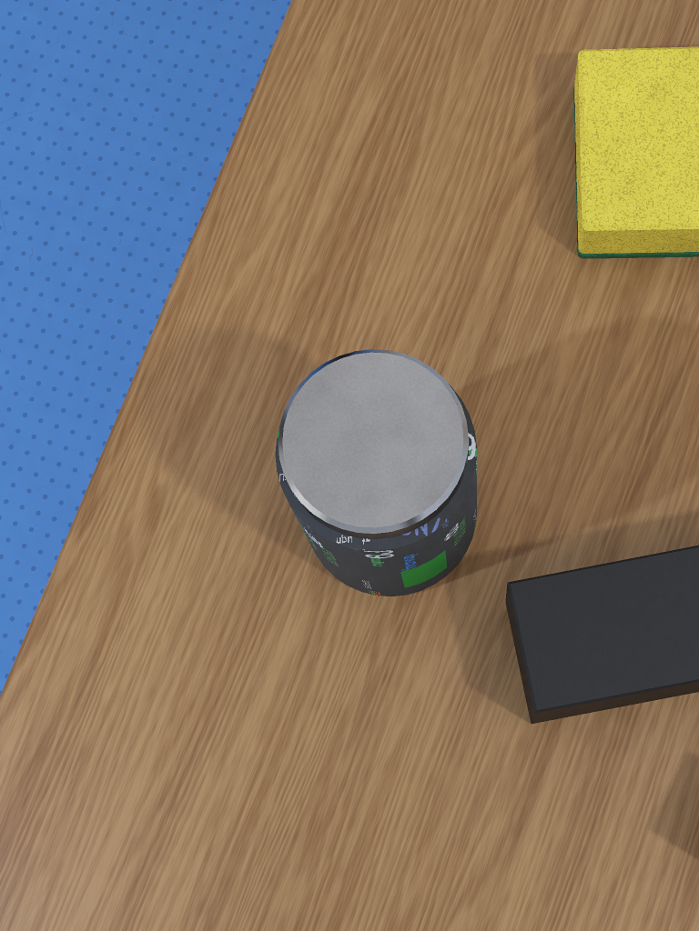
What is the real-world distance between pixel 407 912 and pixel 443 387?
251mm

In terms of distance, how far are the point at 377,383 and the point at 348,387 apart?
0.012 metres

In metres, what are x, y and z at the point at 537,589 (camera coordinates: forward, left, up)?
(0.715, -0.082, -0.054)

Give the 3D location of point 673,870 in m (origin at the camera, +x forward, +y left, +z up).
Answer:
(0.737, -0.146, -0.183)

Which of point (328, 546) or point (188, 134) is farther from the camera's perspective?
point (188, 134)

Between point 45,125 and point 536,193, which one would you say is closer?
point 536,193

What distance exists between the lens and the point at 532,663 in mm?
707

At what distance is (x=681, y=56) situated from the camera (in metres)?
0.789

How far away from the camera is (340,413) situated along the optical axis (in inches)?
25.68

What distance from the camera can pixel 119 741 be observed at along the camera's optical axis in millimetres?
770

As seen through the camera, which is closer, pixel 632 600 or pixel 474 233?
pixel 632 600

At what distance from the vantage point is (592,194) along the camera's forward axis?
775mm

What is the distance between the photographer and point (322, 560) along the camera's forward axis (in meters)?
0.752

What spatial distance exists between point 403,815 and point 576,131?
343 millimetres

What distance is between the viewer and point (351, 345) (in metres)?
0.808

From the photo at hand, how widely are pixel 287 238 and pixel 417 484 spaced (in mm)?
226

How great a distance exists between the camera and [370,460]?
0.647m

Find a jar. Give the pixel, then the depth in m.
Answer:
(380,471), 0.645 m
